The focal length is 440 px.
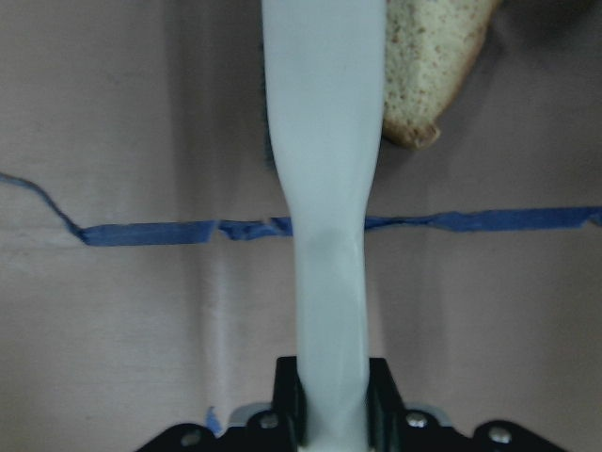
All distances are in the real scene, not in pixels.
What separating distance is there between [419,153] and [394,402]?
11.4 centimetres

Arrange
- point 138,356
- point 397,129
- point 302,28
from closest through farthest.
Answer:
point 302,28, point 397,129, point 138,356

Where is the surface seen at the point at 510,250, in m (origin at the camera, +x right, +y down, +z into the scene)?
(0.099, 0.011, 0.208)

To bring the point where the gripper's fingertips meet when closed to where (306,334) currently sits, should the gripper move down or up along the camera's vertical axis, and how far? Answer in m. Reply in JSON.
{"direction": "up", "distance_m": 0.024}

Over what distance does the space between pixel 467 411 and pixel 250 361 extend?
0.372 ft

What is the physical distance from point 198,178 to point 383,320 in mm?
110

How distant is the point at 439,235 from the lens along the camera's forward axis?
20.6cm

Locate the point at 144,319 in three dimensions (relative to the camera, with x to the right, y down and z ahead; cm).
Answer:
(-7.5, 4.3, 20.6)

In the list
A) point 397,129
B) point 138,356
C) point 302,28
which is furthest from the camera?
point 138,356

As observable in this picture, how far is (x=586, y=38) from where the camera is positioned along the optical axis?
7.61 inches

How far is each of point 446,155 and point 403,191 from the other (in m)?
0.025

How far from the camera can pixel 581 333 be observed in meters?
0.218

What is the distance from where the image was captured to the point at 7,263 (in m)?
0.198

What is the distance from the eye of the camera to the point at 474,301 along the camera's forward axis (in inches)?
8.35

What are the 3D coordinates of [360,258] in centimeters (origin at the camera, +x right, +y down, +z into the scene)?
(1.9, 1.0, 14.1)

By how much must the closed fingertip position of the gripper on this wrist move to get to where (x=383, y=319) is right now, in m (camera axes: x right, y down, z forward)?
(0.026, -0.013, 0.051)

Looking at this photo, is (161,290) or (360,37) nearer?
(360,37)

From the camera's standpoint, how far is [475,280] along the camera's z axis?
21.0 centimetres

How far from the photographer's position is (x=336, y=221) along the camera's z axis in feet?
0.456

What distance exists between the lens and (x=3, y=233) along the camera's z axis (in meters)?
0.196

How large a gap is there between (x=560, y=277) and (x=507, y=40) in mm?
114

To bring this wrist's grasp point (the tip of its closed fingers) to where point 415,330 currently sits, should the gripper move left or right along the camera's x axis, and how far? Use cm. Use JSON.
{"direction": "right", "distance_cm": 4.2}

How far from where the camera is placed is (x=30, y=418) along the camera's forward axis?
0.211m

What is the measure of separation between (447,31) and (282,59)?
79 mm

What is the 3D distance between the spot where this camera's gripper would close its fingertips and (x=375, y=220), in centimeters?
7.7

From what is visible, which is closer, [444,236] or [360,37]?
[360,37]
